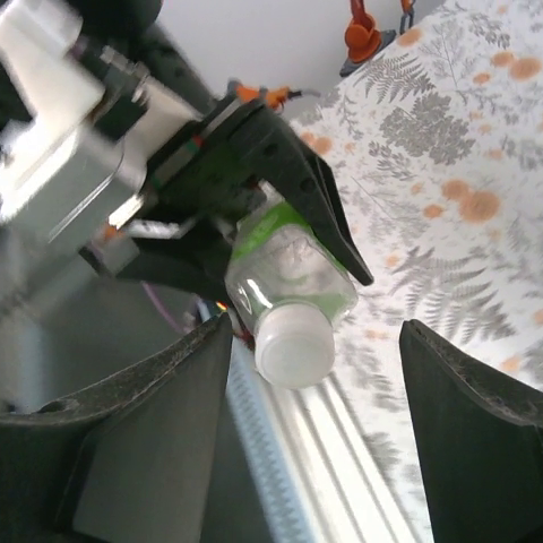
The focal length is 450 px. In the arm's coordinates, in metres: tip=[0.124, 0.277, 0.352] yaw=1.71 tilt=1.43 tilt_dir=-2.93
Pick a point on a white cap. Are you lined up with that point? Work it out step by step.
White cap: at (293, 339)
Going straight down, the gripper lands at: (474, 461)
Offset right in the picture ≈ -0.019 m
Offset up in the picture ≈ 0.007 m
Picture right, in the arm's axes = (cos(yaw), sin(yaw)) = (cos(1.71), sin(1.71)) = (-0.139, 0.990)
Picture up, in the arm's axes = (-sin(yaw), cos(yaw)) = (-0.990, -0.139)
Move = offset right × picture right + offset up × picture up = -0.019 × (-0.139, 0.990) + 0.007 × (-0.990, -0.139) = (-0.004, -0.020) m
Goal = tip + move = (0.124, 0.277) + (-0.004, -0.020) = (0.120, 0.257) m
Distance to move = √((-0.004)² + (-0.020)²) = 0.02040 m
Lined up (within 0.02 m)? 0.02040 ≥ 0.02, so no
